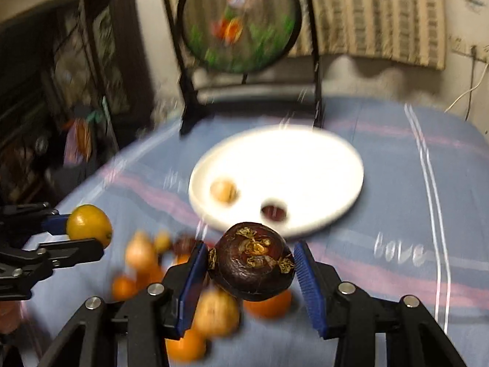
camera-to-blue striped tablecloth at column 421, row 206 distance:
0.244 m
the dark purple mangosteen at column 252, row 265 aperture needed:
0.045 m
